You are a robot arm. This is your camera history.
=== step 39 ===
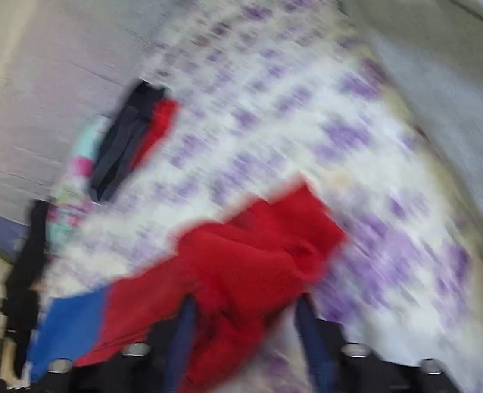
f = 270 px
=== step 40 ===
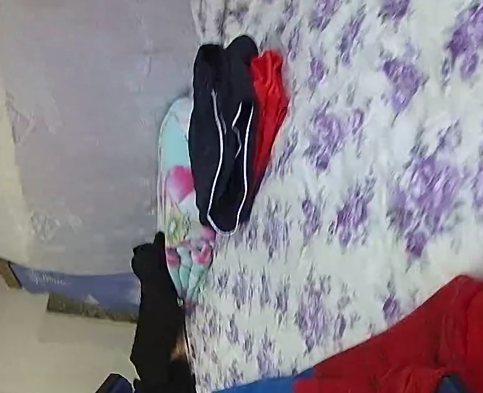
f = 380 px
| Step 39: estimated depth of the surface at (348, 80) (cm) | 22 |
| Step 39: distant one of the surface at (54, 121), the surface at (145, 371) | surface at (54, 121) |
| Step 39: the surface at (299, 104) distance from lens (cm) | 25 |
